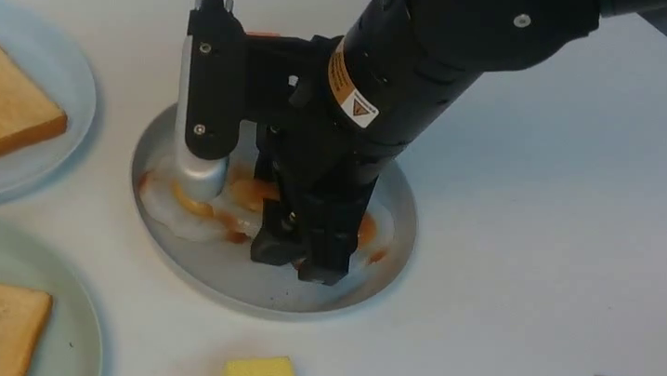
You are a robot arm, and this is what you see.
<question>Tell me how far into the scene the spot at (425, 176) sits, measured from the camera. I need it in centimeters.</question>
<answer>60.2 cm</answer>
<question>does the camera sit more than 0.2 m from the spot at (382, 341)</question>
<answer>yes</answer>
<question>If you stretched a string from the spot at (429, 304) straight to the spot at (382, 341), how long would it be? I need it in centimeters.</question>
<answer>4.6 cm</answer>
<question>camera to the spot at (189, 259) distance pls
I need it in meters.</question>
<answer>0.486 m</answer>
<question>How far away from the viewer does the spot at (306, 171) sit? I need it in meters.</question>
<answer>0.442 m</answer>
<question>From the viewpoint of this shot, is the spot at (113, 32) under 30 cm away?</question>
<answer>no</answer>
